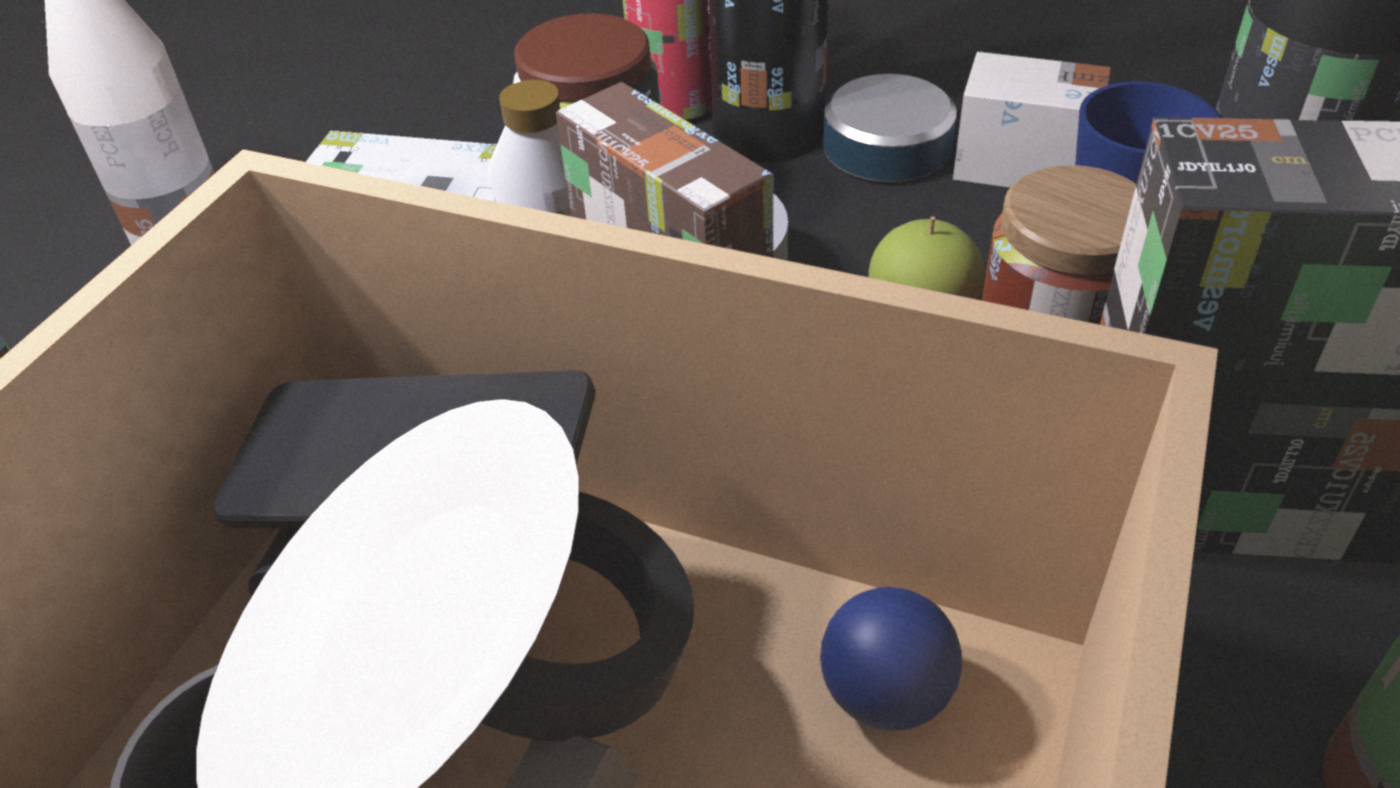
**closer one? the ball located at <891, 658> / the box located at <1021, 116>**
the ball

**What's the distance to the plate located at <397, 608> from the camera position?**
411 millimeters

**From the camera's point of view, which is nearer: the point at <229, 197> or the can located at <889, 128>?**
the point at <229, 197>

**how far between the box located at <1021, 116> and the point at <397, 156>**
407 millimeters

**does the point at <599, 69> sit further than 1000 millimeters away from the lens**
nope

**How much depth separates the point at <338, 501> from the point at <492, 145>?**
342 millimeters

